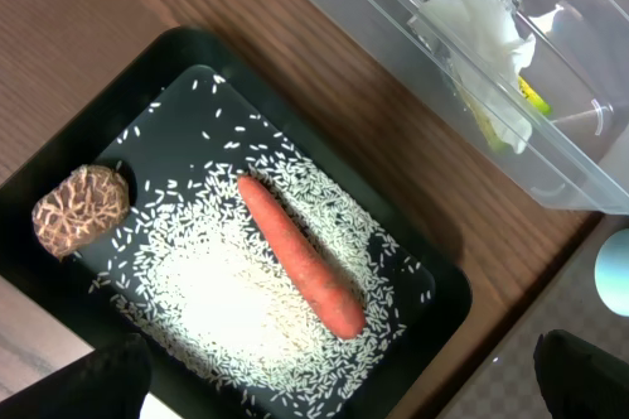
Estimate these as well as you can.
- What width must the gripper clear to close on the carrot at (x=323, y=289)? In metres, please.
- 0.022 metres
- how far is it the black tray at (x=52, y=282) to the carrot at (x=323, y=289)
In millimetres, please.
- 177 millimetres
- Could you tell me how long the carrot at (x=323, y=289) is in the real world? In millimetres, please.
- 136 millimetres
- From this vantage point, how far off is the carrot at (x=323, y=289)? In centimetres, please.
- 27.7 centimetres
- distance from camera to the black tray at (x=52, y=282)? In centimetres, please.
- 26.4 centimetres
